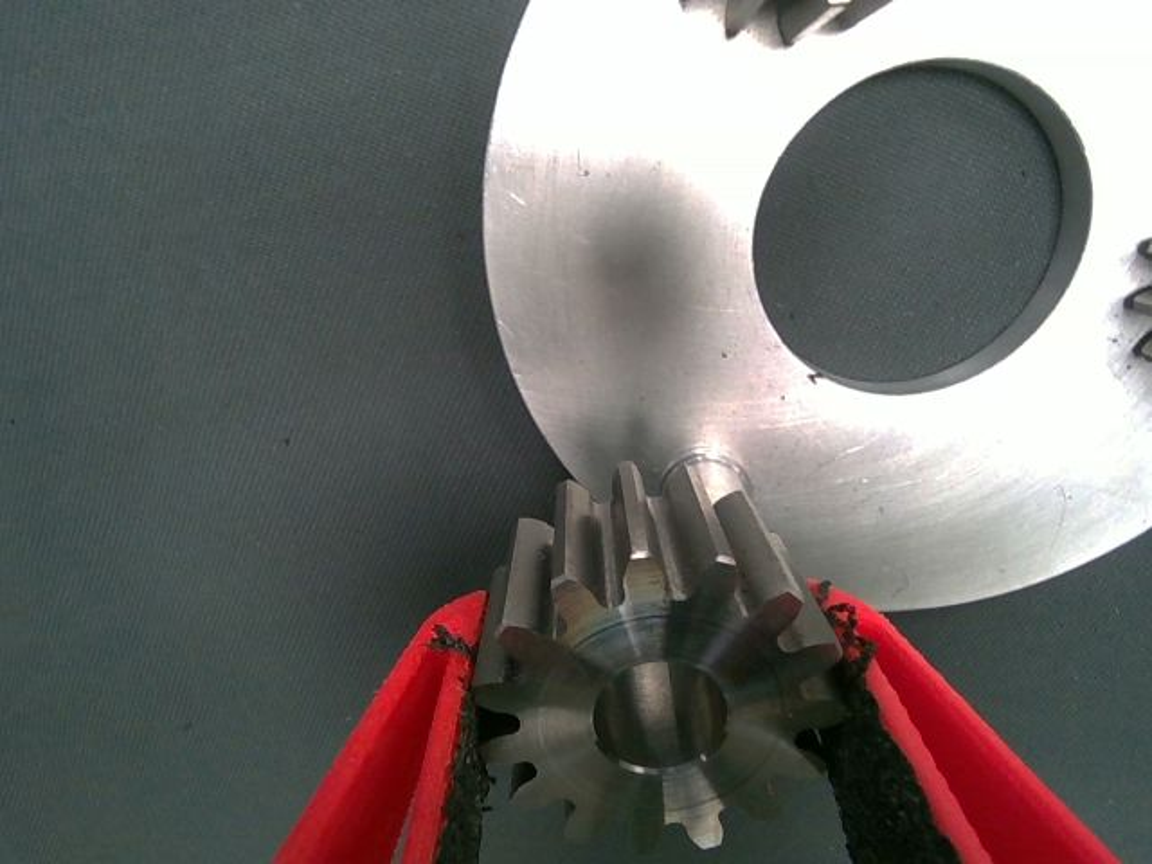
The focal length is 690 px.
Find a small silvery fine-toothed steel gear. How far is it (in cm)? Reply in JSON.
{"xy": [657, 652], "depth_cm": 7.6}
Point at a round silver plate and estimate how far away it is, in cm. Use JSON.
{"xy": [974, 485], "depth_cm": 12.0}
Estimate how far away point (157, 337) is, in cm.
12.9
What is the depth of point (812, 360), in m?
0.121
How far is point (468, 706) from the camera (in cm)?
7.5
